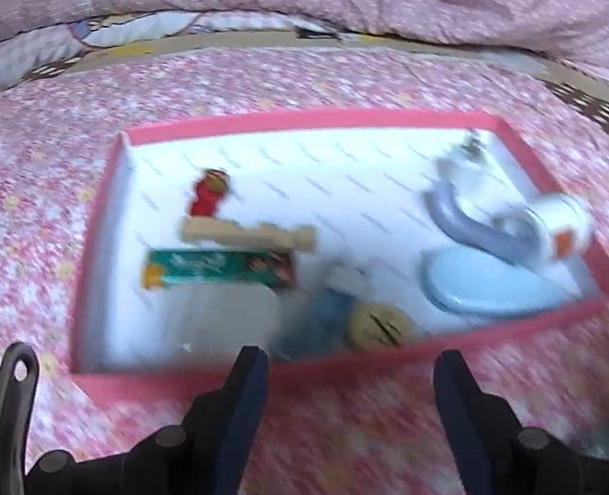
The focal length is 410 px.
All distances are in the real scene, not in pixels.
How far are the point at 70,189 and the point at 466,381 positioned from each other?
27.0 centimetres

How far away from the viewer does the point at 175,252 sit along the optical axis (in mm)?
208

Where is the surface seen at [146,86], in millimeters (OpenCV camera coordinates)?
(-178, -177, 409)

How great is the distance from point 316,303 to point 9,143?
1.084ft

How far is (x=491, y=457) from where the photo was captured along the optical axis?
70mm

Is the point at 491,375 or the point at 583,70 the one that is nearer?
the point at 491,375

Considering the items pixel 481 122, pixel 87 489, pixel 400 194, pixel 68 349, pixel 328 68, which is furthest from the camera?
pixel 328 68

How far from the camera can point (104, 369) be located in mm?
174

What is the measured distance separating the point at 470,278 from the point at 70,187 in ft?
0.869

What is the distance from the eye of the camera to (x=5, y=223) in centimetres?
23.3

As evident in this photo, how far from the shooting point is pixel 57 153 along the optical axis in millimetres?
292

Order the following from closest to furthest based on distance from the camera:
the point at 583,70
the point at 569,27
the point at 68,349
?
the point at 68,349, the point at 569,27, the point at 583,70

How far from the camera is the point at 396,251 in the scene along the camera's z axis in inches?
9.06

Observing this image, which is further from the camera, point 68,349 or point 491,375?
point 491,375

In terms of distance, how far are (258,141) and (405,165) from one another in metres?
0.105

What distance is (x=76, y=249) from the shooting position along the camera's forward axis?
0.731ft

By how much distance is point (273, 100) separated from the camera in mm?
355

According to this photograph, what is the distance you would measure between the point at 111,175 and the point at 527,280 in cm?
25.0

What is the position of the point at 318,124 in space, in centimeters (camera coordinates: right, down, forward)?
(0.9, -8.5, 27.8)

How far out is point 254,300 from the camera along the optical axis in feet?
0.604

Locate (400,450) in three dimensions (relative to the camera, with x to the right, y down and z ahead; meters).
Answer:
(0.040, 0.087, 0.158)

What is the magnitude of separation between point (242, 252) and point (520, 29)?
2.204ft

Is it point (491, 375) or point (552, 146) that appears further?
point (552, 146)
